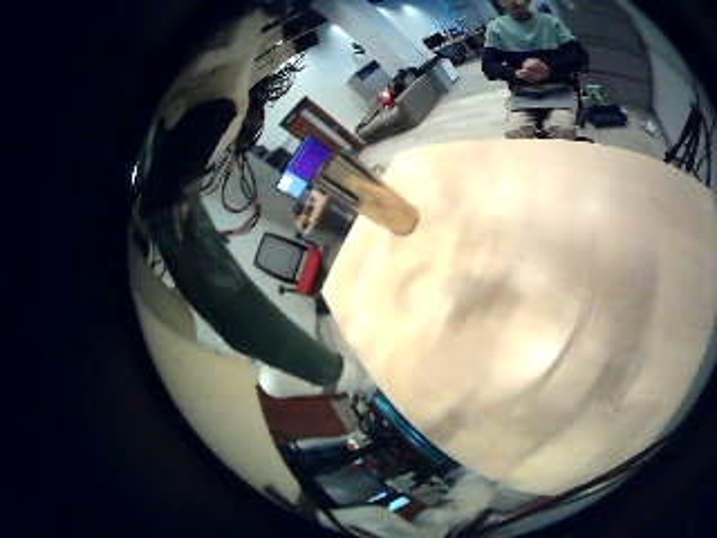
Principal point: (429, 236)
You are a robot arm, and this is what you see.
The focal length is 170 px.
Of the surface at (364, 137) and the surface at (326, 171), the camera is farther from the surface at (364, 137).
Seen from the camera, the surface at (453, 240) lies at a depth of 15.5 in.
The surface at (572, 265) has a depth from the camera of 9.2 in.
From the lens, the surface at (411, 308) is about 15.0 in away.
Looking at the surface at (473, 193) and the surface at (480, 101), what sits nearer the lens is the surface at (473, 193).
